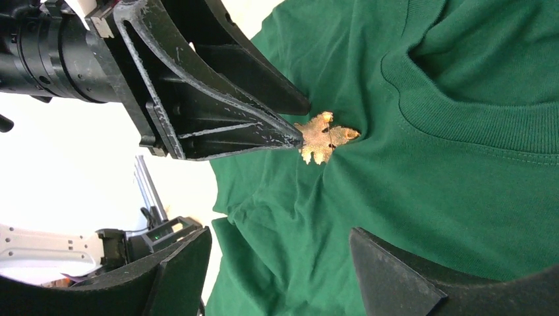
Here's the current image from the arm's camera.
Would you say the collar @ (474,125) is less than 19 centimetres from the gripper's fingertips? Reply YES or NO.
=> YES
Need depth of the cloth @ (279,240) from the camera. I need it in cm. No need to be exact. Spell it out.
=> twenty-eight centimetres
